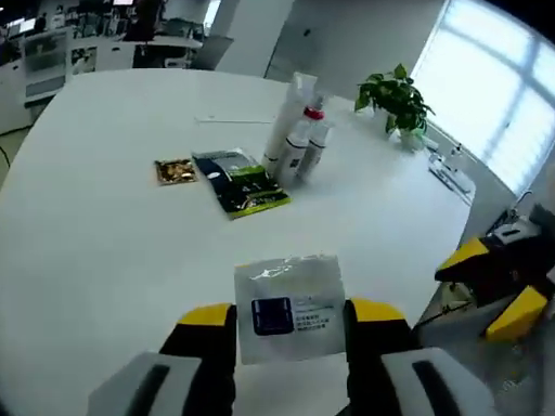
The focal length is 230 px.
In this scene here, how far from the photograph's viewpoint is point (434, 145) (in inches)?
52.91

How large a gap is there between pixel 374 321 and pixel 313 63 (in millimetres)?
3467

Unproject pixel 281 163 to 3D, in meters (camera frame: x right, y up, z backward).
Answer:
(0.006, 0.074, -0.373)

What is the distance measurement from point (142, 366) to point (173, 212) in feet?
0.818

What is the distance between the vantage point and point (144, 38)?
1.502 metres

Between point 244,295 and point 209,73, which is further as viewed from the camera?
point 209,73

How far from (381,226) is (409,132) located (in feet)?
2.858

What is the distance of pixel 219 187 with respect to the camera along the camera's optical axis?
0.338 m

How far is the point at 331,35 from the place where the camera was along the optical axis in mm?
2440

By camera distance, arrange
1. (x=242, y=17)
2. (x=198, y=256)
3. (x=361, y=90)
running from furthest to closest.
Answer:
(x=242, y=17) > (x=361, y=90) > (x=198, y=256)

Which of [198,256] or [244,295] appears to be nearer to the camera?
[244,295]

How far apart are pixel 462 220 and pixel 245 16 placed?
9.598ft

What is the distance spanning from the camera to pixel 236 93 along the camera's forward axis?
29.07 inches

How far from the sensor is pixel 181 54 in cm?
220.6

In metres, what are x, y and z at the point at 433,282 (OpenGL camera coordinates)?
(0.284, -0.141, -0.334)

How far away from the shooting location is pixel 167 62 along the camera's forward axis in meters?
1.791

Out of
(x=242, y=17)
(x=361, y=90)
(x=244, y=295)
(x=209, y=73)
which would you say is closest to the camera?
(x=244, y=295)

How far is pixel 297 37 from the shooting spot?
284.8 centimetres

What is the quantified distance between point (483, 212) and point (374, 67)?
2.082 meters

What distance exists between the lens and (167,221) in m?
0.267

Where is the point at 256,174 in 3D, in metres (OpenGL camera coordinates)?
(-0.037, 0.057, -0.392)

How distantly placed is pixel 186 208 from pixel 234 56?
285.9 centimetres

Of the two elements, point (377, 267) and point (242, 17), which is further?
point (242, 17)
